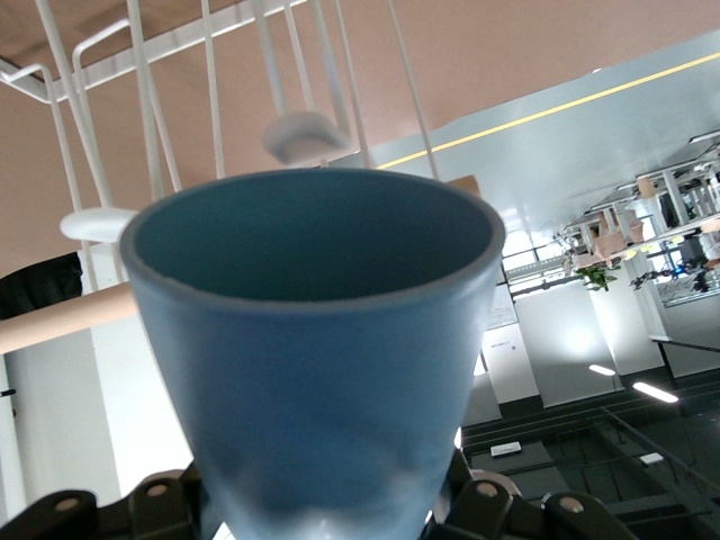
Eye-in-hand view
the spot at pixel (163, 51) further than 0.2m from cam Yes
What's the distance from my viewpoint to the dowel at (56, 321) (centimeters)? 18cm
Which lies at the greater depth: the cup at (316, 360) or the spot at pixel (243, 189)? The spot at pixel (243, 189)
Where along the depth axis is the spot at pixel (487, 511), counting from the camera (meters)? 0.10m
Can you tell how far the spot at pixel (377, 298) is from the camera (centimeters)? 7cm
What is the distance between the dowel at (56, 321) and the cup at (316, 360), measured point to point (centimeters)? 17cm
